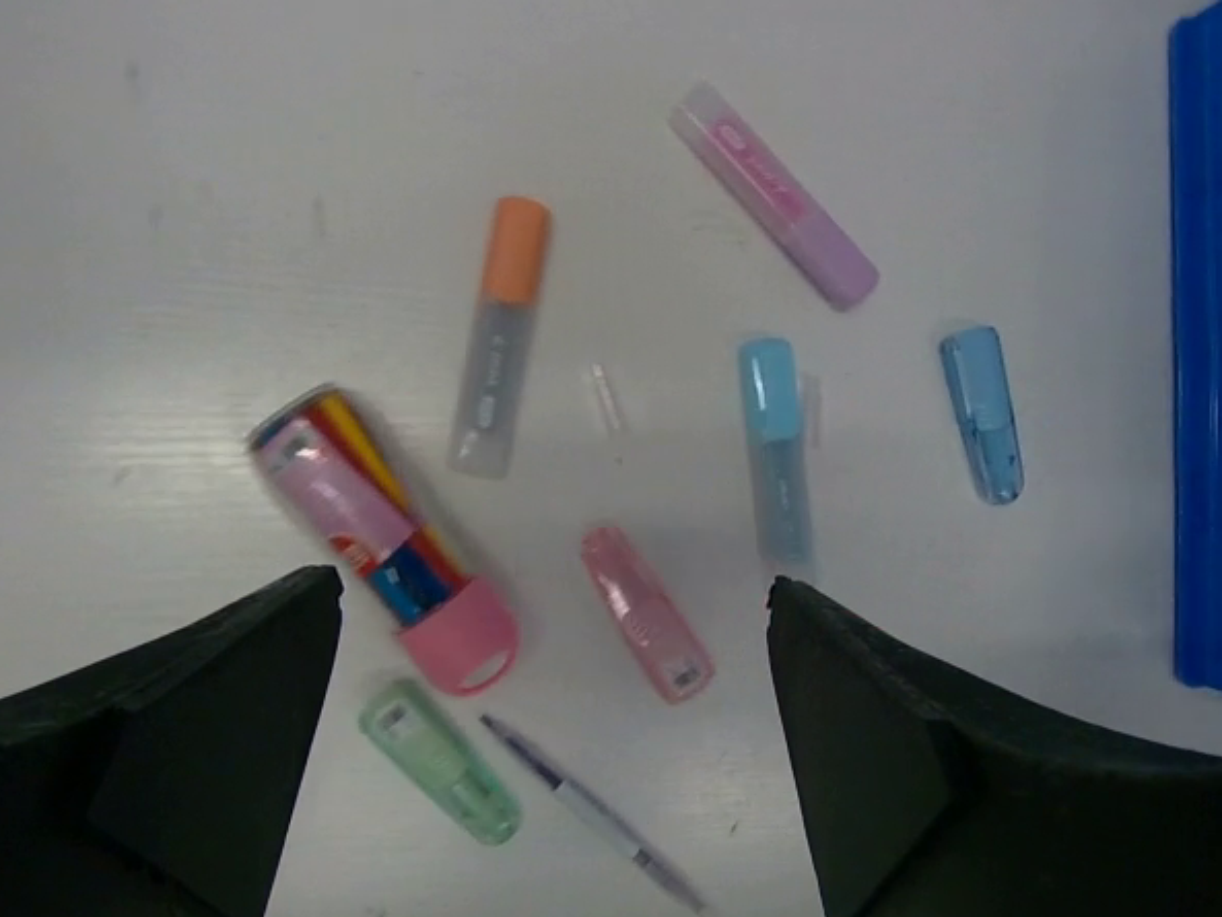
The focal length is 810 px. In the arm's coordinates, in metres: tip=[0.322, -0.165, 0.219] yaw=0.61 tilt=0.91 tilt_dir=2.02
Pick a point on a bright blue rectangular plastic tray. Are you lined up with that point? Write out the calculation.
Bright blue rectangular plastic tray: at (1206, 42)
Going straight down, the gripper lands at: (470, 546)
Gap right in the picture ≈ 0.341 m
Gap up in the picture ≈ 0.241 m
Picture right, in the arm's axes = (cos(yaw), sin(yaw)) = (cos(0.61), sin(0.61)) = (0.820, 0.573)
Picture up, in the arm's axes = (-sin(yaw), cos(yaw)) = (-0.573, 0.820)
Move = gap right × picture right + gap up × picture up = 0.341 × (0.820, 0.573) + 0.241 × (-0.573, 0.820) = (0.142, 0.393) m
New position = tip + move = (0.322, -0.165) + (0.142, 0.393) = (0.464, 0.228) m
Distance to move = √(0.142² + 0.393²) = 0.418 m
Lined up (within 0.02 m)? 0.418 ≥ 0.02, so no
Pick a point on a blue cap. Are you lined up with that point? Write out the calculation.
Blue cap: at (973, 351)
Going straight down, the gripper lands at: (470, 546)
Gap right in the picture ≈ 0.229 m
Gap up in the picture ≈ 0.092 m
Picture right, in the arm's axes = (cos(yaw), sin(yaw)) = (cos(0.61), sin(0.61)) = (0.820, 0.573)
Picture up, in the arm's axes = (-sin(yaw), cos(yaw)) = (-0.573, 0.820)
Move = gap right × picture right + gap up × picture up = 0.229 × (0.820, 0.573) + 0.092 × (-0.573, 0.820) = (0.135, 0.207) m
New position = tip + move = (0.322, -0.165) + (0.135, 0.207) = (0.457, 0.042) m
Distance to move = √(0.135² + 0.207²) = 0.247 m
Lined up (within 0.02 m)? 0.247 ≥ 0.02, so no
